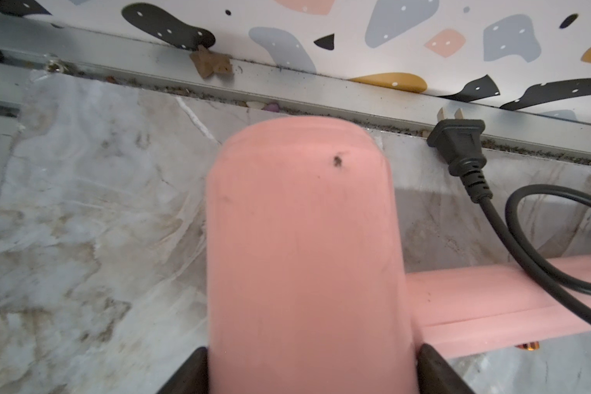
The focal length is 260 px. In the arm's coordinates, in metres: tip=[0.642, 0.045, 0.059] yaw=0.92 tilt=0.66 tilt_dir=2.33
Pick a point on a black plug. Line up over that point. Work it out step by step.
Black plug: pixel (455, 135)
Going straight down, the gripper lands at: (305, 332)
Offset right in the picture ≈ 0.086 m
Offset up in the picture ≈ 0.100 m
Picture right, in the arm's axes = (cos(yaw), sin(yaw)) = (cos(0.92), sin(0.92)) = (0.606, 0.796)
Picture up, in the arm's axes = (-sin(yaw), cos(yaw)) = (-0.796, 0.606)
Move = offset right × picture right + offset up × picture up = 0.086 × (0.606, 0.796) + 0.100 × (-0.796, 0.606) = (-0.027, 0.129) m
Target = tip + move = (0.642, 0.045) + (-0.027, 0.129) = (0.615, 0.174) m
Length of the move = √((-0.027)² + 0.129²) = 0.132 m
Lined up before the move (within 0.02 m)? 0.132 ≥ 0.02, so no
